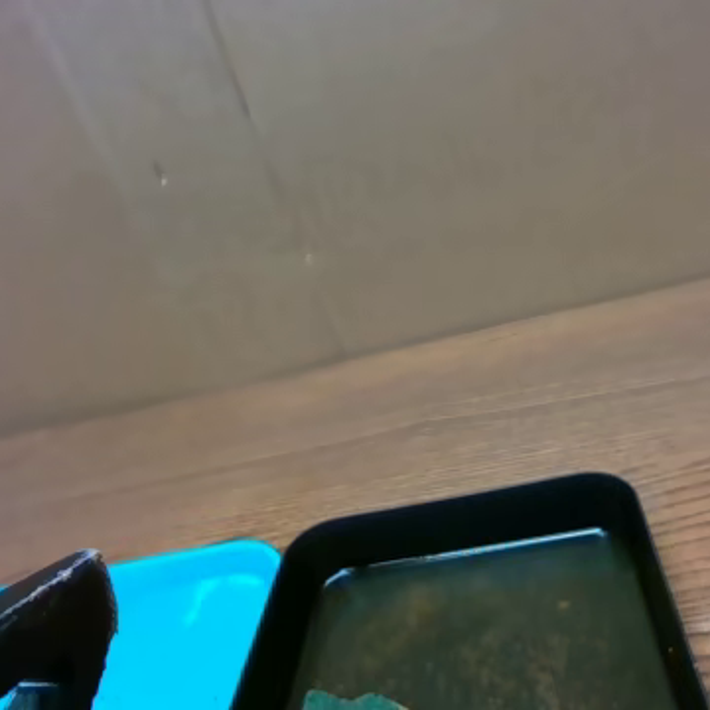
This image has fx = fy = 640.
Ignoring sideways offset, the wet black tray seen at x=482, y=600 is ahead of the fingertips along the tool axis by 17.2 centimeters.
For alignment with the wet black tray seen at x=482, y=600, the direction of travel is right.
